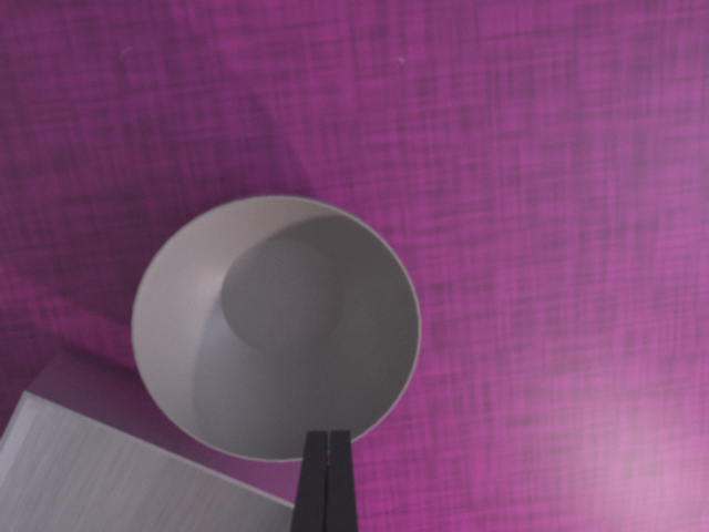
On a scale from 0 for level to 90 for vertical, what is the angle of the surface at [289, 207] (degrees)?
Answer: About 53 degrees.
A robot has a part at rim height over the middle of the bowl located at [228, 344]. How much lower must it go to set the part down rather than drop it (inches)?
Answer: About 2.1 inches.
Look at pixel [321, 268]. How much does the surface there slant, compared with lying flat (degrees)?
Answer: About 0 degrees.
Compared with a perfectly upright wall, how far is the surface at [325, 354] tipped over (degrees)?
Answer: About 54 degrees.
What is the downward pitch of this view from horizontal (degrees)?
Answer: About 72 degrees.
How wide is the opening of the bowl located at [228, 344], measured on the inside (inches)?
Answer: About 5.2 inches.
